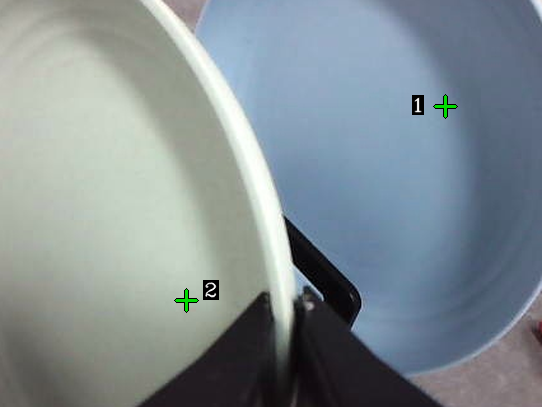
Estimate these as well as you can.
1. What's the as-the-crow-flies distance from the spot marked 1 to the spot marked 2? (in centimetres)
14.2 centimetres
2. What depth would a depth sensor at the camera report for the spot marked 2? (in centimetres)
15.6 centimetres
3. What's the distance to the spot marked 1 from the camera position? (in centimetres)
23.7 centimetres
